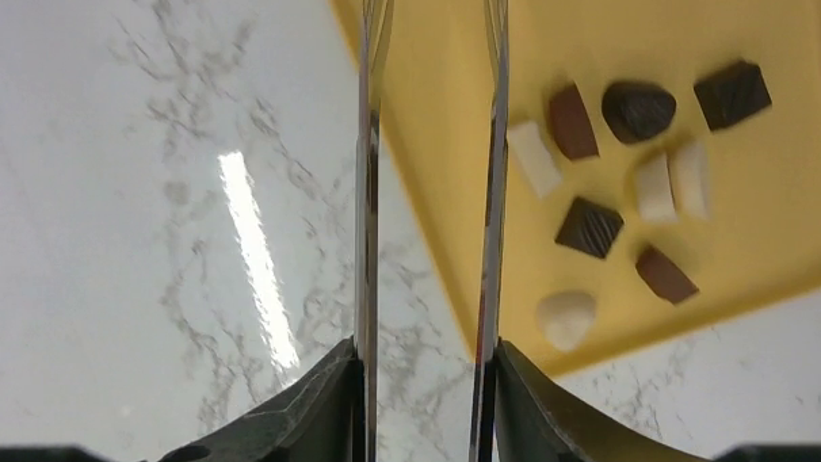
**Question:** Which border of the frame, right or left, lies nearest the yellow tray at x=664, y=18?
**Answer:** right

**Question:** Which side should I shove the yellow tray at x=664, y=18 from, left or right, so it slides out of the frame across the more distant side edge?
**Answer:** right

